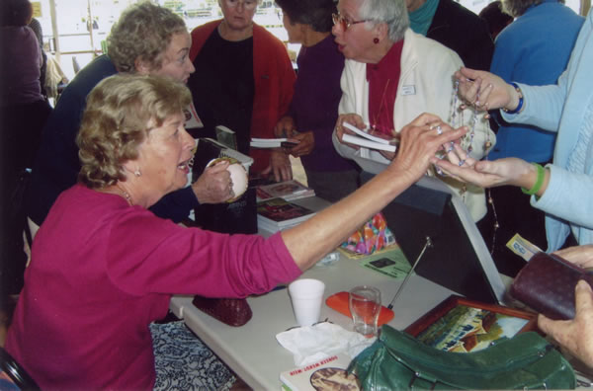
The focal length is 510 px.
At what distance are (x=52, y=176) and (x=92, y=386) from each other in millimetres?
1105

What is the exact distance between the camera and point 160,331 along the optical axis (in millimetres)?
1873

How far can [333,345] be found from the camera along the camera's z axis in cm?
137

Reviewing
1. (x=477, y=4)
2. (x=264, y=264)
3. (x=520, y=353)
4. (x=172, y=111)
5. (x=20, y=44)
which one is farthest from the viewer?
(x=477, y=4)

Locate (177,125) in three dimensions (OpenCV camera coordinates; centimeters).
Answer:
(-35, -21, 150)

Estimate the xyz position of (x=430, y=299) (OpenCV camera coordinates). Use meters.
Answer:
(0.43, 0.33, 1.63)

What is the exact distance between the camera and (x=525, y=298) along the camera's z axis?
1.08 meters

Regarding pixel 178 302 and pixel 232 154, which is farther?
pixel 232 154

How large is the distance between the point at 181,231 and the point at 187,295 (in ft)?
1.82

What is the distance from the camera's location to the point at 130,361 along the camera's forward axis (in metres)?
1.43

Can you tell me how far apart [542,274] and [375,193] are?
41 centimetres

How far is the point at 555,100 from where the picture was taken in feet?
5.88

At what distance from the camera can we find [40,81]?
4371 millimetres

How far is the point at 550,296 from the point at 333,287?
31.1 inches

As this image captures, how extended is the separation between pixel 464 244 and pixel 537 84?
4.95ft

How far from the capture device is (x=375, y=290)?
1486 mm

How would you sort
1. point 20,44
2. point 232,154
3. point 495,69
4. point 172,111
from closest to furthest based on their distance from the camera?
1. point 172,111
2. point 232,154
3. point 495,69
4. point 20,44

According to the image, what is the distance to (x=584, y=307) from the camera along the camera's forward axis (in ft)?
3.32

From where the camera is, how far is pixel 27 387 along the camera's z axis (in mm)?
1112

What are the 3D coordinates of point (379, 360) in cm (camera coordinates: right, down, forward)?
(16, 32, 99)

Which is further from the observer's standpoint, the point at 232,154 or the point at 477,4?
the point at 477,4

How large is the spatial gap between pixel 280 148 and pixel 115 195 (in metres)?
1.85

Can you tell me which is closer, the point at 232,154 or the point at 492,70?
the point at 232,154
